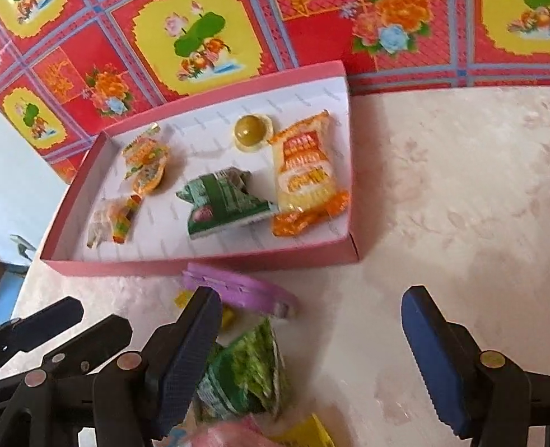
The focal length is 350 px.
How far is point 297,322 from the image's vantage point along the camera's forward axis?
189 millimetres

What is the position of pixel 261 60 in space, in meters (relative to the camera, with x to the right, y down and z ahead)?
(-0.014, -0.139, 0.271)

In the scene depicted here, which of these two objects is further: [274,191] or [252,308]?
[274,191]

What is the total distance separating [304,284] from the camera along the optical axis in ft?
0.66

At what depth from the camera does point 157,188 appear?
29.8 cm

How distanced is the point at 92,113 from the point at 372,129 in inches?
12.60

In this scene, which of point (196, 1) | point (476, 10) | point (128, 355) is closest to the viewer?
point (128, 355)

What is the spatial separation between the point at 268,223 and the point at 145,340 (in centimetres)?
11.9

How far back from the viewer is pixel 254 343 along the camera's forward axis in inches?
6.02

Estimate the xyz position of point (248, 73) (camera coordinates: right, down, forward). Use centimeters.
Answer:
(-2.6, -13.3, 28.5)

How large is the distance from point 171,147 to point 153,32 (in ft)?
0.38

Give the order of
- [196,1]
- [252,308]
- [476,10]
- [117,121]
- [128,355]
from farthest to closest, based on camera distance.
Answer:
[117,121] → [196,1] → [476,10] → [252,308] → [128,355]

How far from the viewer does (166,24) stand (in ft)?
0.82

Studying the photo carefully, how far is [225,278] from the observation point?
6.45 inches

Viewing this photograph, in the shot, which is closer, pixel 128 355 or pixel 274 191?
pixel 128 355

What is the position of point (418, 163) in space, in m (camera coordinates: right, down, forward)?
(0.097, -0.041, 0.218)

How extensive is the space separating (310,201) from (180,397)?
0.15 meters

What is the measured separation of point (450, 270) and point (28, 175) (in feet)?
2.38

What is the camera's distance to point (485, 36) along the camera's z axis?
200 mm

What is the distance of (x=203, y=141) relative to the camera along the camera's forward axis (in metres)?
0.31

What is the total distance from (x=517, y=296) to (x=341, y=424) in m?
0.11

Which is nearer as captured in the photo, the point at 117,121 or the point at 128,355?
the point at 128,355

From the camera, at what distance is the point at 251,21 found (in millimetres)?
239
